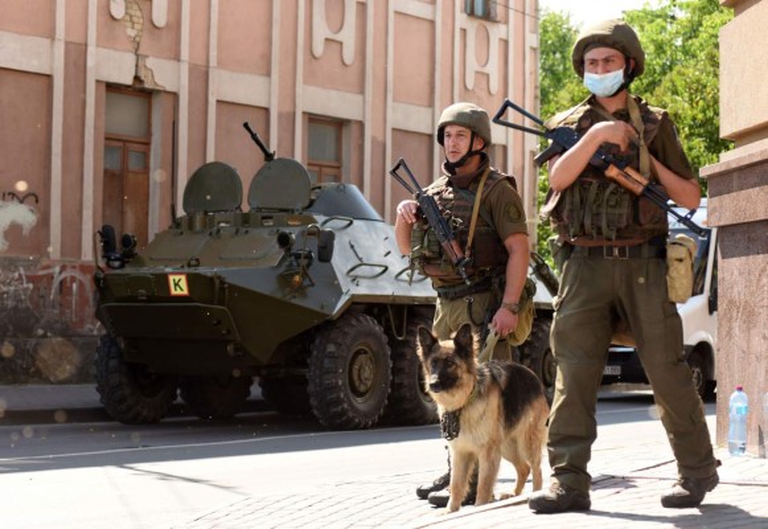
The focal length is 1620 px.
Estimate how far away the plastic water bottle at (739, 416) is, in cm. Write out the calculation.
Opposite edges: (739, 386), (737, 455)
Real size ≈ 39.2 cm
Size in pixels = √((739 - 737)² + (455 - 386)²) = 69 px
Depth = focal length · real size / size in pixels = 1620 · 39.2 / 69 = 920.3 cm
